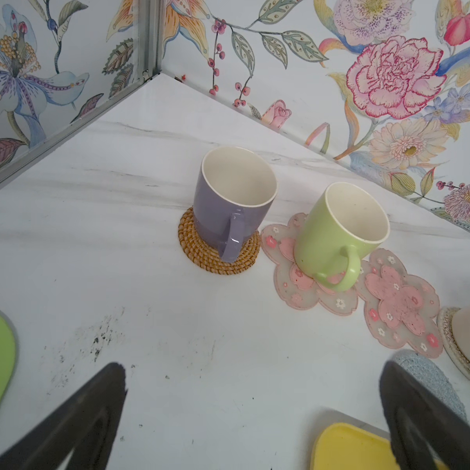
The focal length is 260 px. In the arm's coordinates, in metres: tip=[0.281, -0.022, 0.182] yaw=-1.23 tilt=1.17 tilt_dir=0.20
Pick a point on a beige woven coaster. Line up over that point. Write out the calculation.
Beige woven coaster: pixel (451, 346)
Spot straight below the gripper: (184, 427)
Gap right in the picture ≈ 0.351 m
Gap up in the picture ≈ 0.092 m
Picture right, in the arm's axes = (cos(yaw), sin(yaw)) = (cos(-1.23), sin(-1.23)) = (0.334, -0.942)
Picture up, in the arm's axes = (-sin(yaw), cos(yaw)) = (0.942, 0.334)
Move = gap right × picture right + gap up × picture up = 0.351 × (0.334, -0.942) + 0.092 × (0.942, 0.334) = (0.204, -0.300) m
Goal = tip + move = (0.281, -0.022) + (0.204, -0.300) = (0.485, -0.322) m
Length of the move = √(0.204² + (-0.300)²) = 0.363 m
Lined up before moving (within 0.02 m)? 0.363 ≥ 0.02, so no
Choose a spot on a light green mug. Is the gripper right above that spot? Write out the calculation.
Light green mug: pixel (336, 236)
Spot straight below the gripper: (184, 427)
Gap right in the picture ≈ 0.122 m
Gap up in the picture ≈ 0.150 m
Picture right, in the arm's axes = (cos(yaw), sin(yaw)) = (cos(-1.23), sin(-1.23)) = (0.334, -0.942)
Picture up, in the arm's axes = (-sin(yaw), cos(yaw)) = (0.942, 0.334)
Move = gap right × picture right + gap up × picture up = 0.122 × (0.334, -0.942) + 0.150 × (0.942, 0.334) = (0.182, -0.065) m
Goal = tip + move = (0.281, -0.022) + (0.182, -0.065) = (0.463, -0.087) m
Length of the move = √(0.182² + (-0.065)²) = 0.193 m
Lined up (within 0.02 m)? 0.193 ≥ 0.02, so no
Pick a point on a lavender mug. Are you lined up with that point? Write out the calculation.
Lavender mug: pixel (230, 204)
Spot straight below the gripper: (184, 427)
Gap right in the picture ≈ 0.007 m
Gap up in the picture ≈ 0.160 m
Picture right, in the arm's axes = (cos(yaw), sin(yaw)) = (cos(-1.23), sin(-1.23)) = (0.334, -0.942)
Picture up, in the arm's axes = (-sin(yaw), cos(yaw)) = (0.942, 0.334)
Move = gap right × picture right + gap up × picture up = 0.007 × (0.334, -0.942) + 0.160 × (0.942, 0.334) = (0.153, 0.047) m
Goal = tip + move = (0.281, -0.022) + (0.153, 0.047) = (0.434, 0.025) m
Length of the move = √(0.153² + 0.047²) = 0.160 m
Lined up (within 0.02 m)? 0.160 ≥ 0.02, so no
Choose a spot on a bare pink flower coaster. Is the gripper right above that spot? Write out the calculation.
Bare pink flower coaster: pixel (398, 300)
Spot straight below the gripper: (184, 427)
Gap right in the picture ≈ 0.285 m
Gap up in the picture ≈ 0.145 m
Picture right, in the arm's axes = (cos(yaw), sin(yaw)) = (cos(-1.23), sin(-1.23)) = (0.334, -0.942)
Picture up, in the arm's axes = (-sin(yaw), cos(yaw)) = (0.942, 0.334)
Move = gap right × picture right + gap up × picture up = 0.285 × (0.334, -0.942) + 0.145 × (0.942, 0.334) = (0.232, -0.220) m
Goal = tip + move = (0.281, -0.022) + (0.232, -0.220) = (0.513, -0.242) m
Length of the move = √(0.232² + (-0.220)²) = 0.320 m
Lined up (within 0.02 m)? 0.320 ≥ 0.02, so no
